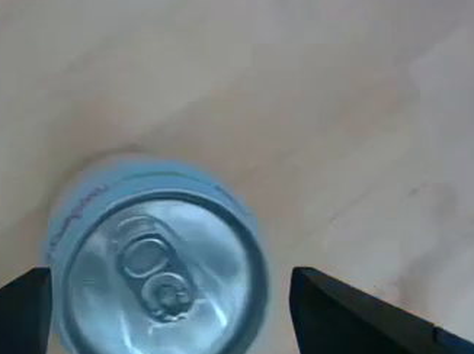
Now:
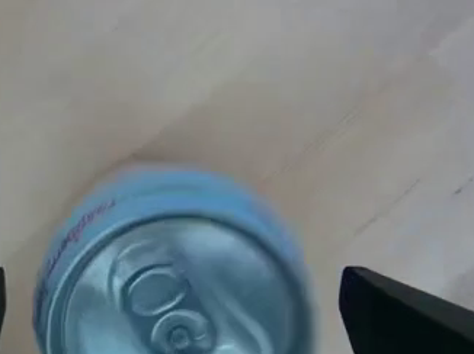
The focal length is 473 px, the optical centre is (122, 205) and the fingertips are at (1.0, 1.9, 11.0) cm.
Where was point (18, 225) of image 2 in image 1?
[28, 192]
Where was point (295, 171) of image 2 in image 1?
[274, 167]
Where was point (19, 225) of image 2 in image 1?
[29, 192]
